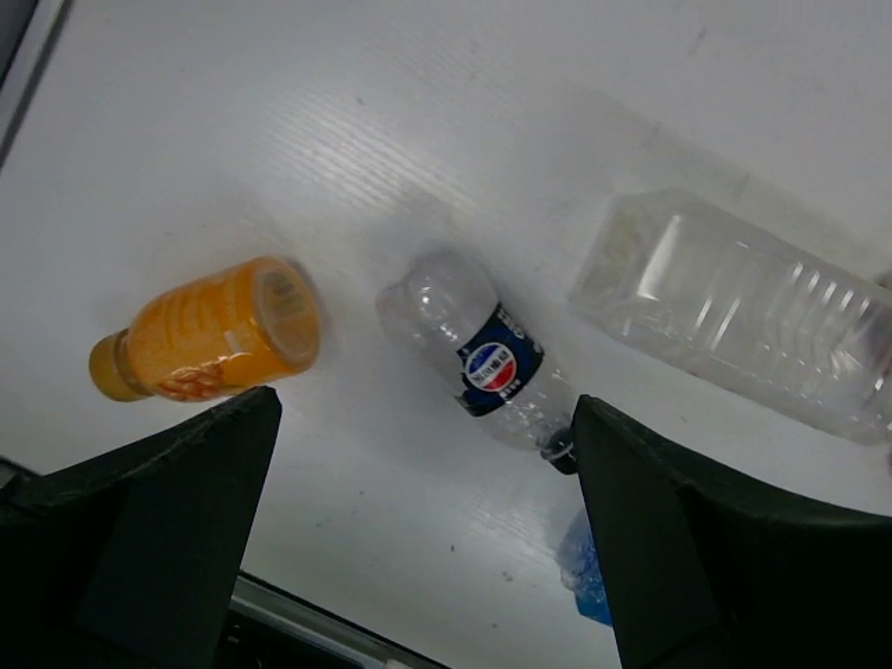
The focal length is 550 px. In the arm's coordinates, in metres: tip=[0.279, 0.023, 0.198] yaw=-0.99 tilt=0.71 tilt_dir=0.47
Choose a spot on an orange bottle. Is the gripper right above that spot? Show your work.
Orange bottle: at (211, 331)
Where the gripper would land: (410, 324)
Offset right in the picture ≈ -0.095 m
Offset up in the picture ≈ 0.000 m
Picture right, in the arm's axes = (cos(yaw), sin(yaw)) = (cos(-0.99), sin(-0.99)) = (0.549, -0.836)
Picture up, in the arm's axes = (-sin(yaw), cos(yaw)) = (0.836, 0.549)
Move = offset right × picture right + offset up × picture up = -0.095 × (0.549, -0.836) + 0.000 × (0.836, 0.549) = (-0.052, 0.079) m
New position = tip + move = (0.279, 0.023) + (-0.052, 0.079) = (0.227, 0.102) m
Distance to move = √((-0.052)² + 0.079²) = 0.095 m
Lined up (within 0.02 m)? 0.095 ≥ 0.02, so no
